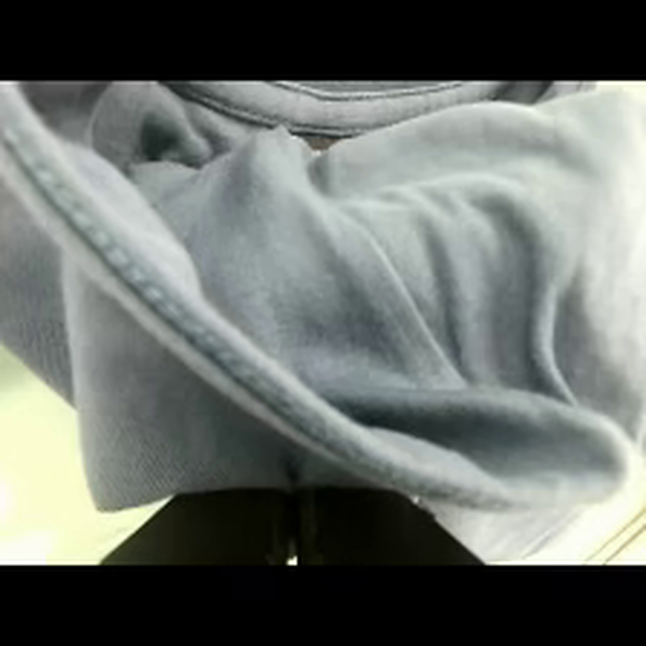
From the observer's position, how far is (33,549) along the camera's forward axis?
0.171 meters

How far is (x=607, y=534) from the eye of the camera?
403 millimetres

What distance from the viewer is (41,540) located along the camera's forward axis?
171 mm
